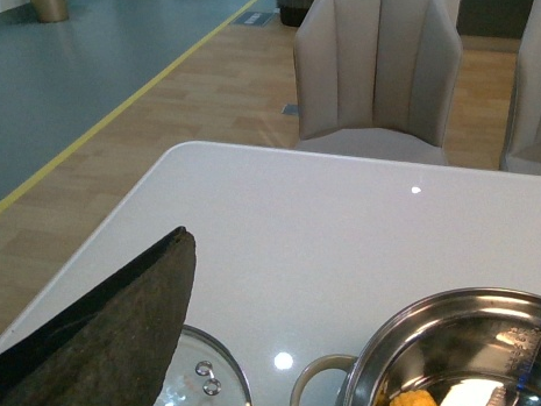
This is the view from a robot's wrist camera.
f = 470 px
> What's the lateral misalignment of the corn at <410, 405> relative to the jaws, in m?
Right: 0.043m
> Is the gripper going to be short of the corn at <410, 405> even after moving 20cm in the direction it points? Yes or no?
No
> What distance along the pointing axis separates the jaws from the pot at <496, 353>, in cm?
16.5cm
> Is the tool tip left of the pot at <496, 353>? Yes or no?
Yes
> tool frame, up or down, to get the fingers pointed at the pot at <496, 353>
Down
